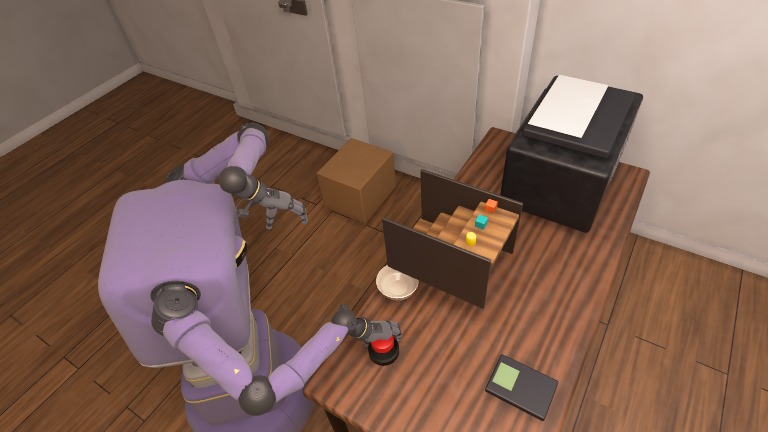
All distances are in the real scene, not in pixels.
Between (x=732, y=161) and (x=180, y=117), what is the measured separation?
374.9 centimetres

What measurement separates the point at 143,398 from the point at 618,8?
2.784 metres

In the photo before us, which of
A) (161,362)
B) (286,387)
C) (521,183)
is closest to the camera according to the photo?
(286,387)

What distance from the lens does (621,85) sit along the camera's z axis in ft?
7.198

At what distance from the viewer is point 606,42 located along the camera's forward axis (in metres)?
2.103

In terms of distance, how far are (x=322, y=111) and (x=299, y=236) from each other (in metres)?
0.889

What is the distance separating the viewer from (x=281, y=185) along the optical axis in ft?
10.562

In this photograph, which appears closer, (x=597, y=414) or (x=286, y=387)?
(x=286, y=387)

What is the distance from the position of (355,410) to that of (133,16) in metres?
3.971

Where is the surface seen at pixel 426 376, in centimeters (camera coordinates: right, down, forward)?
(13.1, 49.5, 145.1)

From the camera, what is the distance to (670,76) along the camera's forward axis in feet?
6.746

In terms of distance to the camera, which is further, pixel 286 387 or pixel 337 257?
pixel 337 257

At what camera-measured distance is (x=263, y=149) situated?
137.1cm

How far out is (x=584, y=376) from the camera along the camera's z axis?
7.107ft

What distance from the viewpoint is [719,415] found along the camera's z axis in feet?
6.587

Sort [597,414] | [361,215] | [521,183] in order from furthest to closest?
1. [361,215]
2. [597,414]
3. [521,183]

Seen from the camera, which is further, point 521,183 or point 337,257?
point 337,257

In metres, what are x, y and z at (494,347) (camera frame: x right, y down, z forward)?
(0.352, 0.419, 1.498)

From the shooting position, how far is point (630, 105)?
1781 mm

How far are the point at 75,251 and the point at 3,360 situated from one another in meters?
0.726

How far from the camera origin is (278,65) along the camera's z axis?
122.31 inches

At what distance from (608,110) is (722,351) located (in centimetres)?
135.1

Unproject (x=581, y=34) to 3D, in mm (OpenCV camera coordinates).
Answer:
(897, -824, 2137)
